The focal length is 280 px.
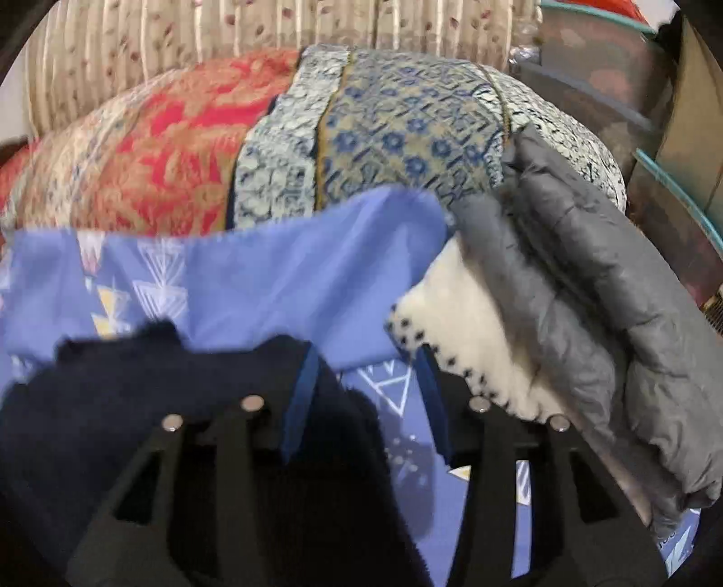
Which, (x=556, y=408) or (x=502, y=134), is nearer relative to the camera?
(x=556, y=408)

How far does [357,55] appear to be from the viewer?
1.141ft

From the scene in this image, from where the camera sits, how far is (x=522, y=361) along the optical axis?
0.19 metres

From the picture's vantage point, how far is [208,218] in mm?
252

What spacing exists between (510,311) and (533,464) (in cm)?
14.5

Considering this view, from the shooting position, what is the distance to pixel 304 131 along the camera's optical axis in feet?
0.85

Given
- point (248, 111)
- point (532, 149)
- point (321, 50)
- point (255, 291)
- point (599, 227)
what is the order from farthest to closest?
point (321, 50) > point (248, 111) > point (255, 291) > point (532, 149) > point (599, 227)

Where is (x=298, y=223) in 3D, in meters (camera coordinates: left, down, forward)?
(0.066, -0.060, 0.257)

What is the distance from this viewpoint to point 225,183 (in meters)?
0.25

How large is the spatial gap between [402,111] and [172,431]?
33.2cm

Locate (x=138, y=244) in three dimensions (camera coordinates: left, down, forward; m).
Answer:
(0.266, -0.049, 0.241)

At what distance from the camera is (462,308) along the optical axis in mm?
213

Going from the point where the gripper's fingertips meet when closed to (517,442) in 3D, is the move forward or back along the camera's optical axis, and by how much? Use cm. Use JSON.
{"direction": "back", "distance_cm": 6.5}

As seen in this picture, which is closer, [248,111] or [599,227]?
[599,227]

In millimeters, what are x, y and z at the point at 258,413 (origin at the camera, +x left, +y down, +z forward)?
(32, 38, 72)

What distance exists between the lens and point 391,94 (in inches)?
10.97

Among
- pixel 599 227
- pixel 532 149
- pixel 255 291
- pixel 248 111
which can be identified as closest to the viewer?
pixel 599 227

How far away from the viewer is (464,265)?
0.759 ft

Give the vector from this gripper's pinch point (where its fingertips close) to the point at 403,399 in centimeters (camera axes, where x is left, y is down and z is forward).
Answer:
(-2.9, 5.6, 8.3)

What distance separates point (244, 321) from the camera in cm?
23.1

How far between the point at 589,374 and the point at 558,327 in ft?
0.14

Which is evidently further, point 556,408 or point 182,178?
point 182,178

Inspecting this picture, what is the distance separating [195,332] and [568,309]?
1.035ft

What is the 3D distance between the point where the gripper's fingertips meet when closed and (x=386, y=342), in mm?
102

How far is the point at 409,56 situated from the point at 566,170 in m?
0.34

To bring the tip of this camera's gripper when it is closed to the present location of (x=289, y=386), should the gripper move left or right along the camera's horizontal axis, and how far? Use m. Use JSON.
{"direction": "left", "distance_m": 0.027}

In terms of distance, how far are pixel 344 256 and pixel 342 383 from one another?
0.366ft
